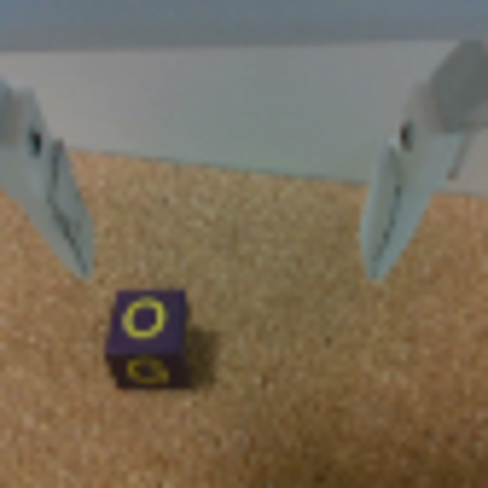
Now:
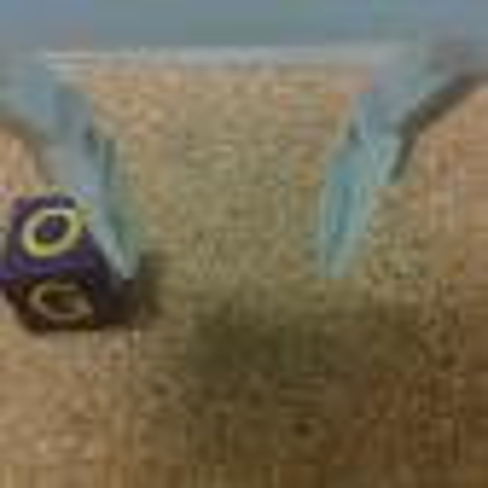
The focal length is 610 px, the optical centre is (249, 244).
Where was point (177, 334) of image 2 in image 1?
[229, 397]
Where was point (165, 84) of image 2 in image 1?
[217, 184]
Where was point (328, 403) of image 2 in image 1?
[340, 458]
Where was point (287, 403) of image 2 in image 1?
[310, 457]
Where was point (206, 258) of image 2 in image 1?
[250, 337]
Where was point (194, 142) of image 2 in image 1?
[240, 236]
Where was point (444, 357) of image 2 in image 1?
[426, 428]
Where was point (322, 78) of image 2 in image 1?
[342, 188]
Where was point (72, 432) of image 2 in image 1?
[154, 469]
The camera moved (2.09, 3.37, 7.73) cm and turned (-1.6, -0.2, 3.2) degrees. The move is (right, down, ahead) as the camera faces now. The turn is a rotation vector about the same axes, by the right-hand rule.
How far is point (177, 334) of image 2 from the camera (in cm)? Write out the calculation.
In image 1: (229, 397)
Lens distortion: small
Corrected for the turn = (229, 397) rotated by (1.6, 0.2, -3.2) degrees = (239, 380)
Shift in x = 239 - 177 = 62 px
Pixels from centre = 239 - 249 = -10 px
Depth = (focal length * move right - pixels from centre * move ahead) / shift = (610 * 2.09 - (-10) * 7.73) / 62 = (1274.9 - (-77.3)) / 62 = 1352.2 / 62 = 21.8 cm
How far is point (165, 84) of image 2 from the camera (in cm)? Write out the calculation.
In image 1: (217, 184)
Lens distortion: small
Corrected for the turn = (217, 184) rotated by (1.6, 0.2, -3.2) degrees = (215, 169)
Shift in y = 169 - 84 = 85 px
Pixels from centre = 169 - 244 = -75 px
Depth = (focal length * move down - pixels from centre * move ahead) / shift = (610 * 3.37 - (-75) * 7.73) / 85 = (2055.7 - (-579.75)) / 85 = 2635.45 / 85 = 31.0 cm
